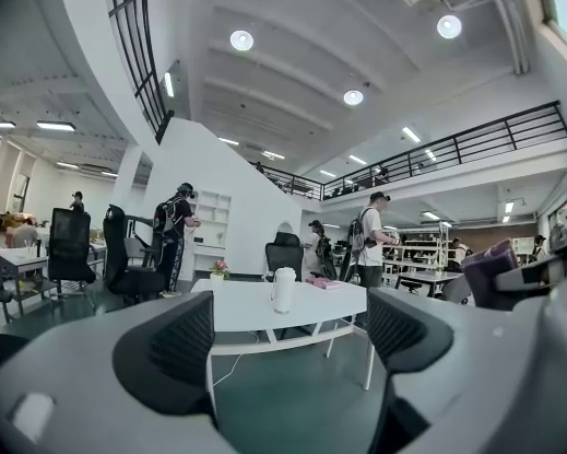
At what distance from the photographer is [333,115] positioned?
542.4 centimetres

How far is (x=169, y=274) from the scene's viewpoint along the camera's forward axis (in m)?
2.17

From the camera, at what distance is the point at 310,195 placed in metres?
6.68

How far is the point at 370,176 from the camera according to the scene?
186.87 inches

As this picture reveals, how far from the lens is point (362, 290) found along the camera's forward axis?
1131 mm

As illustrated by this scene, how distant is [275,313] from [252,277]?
3.56 meters

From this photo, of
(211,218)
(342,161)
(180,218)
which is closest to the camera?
(180,218)

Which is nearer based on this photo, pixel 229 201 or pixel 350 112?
pixel 229 201

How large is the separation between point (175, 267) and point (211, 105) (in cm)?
624.0

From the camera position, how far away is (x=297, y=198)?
6099mm

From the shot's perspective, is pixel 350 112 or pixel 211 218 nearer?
pixel 211 218

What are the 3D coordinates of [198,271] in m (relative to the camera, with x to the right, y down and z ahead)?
(-1.935, 1.037, 3.530)

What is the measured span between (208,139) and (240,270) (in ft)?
11.01

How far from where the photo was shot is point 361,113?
4782 millimetres

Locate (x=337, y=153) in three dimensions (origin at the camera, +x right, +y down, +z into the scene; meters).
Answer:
(2.158, -2.965, 6.078)

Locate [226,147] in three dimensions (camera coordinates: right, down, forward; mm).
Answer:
(-1468, -2003, 3817)

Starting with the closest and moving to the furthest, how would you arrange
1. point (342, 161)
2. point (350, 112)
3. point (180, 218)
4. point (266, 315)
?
1. point (266, 315)
2. point (180, 218)
3. point (350, 112)
4. point (342, 161)

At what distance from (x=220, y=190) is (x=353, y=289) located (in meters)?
3.52

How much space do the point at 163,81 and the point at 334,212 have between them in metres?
7.83

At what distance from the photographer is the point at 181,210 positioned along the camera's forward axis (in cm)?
222.1

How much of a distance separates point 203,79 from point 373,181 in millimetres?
6696

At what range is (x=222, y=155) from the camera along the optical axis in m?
3.77
